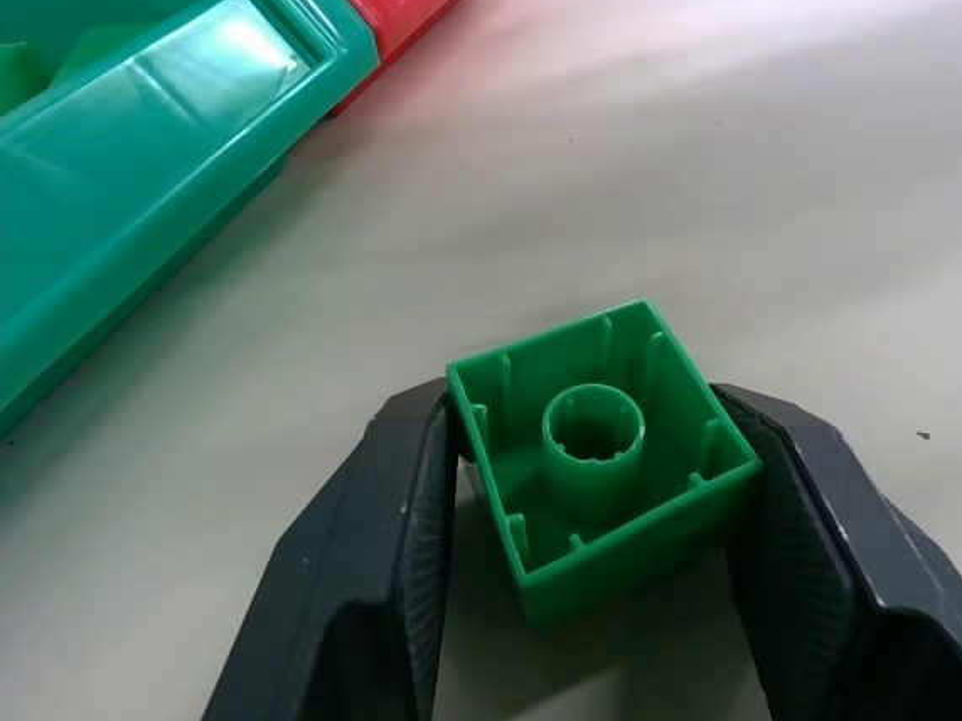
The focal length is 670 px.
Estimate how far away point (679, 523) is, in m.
0.078
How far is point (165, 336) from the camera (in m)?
0.125
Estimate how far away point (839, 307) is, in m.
0.120
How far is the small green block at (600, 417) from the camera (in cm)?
9.0
